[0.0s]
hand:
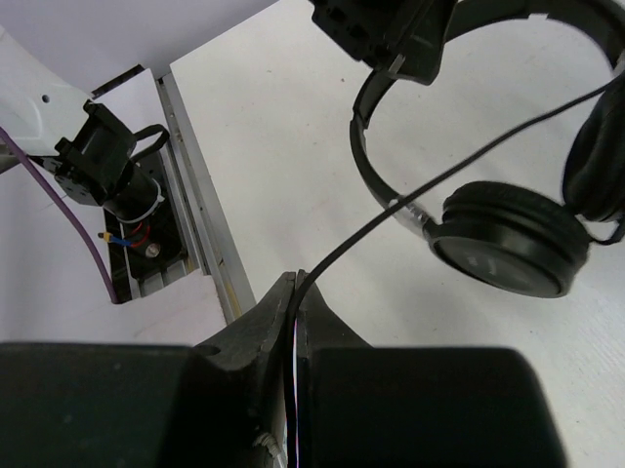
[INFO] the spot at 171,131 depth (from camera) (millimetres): 570
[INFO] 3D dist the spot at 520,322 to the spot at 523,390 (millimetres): 310
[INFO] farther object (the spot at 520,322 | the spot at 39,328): spot at 39,328
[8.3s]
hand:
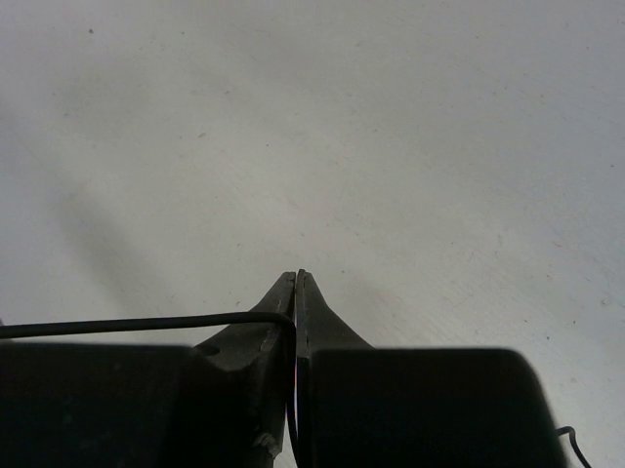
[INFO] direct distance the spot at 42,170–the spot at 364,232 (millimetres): 283
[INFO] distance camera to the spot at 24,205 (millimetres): 317
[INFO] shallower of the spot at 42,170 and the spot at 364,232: spot at 364,232
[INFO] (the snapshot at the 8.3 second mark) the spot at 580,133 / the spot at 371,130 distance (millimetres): 141
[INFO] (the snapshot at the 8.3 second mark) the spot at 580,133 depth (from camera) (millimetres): 257
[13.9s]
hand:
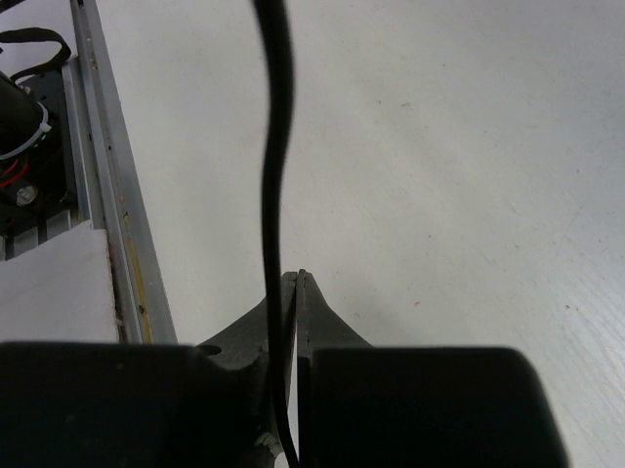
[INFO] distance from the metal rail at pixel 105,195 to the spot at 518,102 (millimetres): 316
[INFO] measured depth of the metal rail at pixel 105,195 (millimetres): 312
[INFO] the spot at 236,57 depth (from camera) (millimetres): 343
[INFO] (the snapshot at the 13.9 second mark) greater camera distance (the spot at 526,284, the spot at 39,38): spot at 39,38
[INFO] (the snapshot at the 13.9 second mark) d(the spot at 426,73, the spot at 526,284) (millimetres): 169
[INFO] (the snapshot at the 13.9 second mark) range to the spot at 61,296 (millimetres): 267
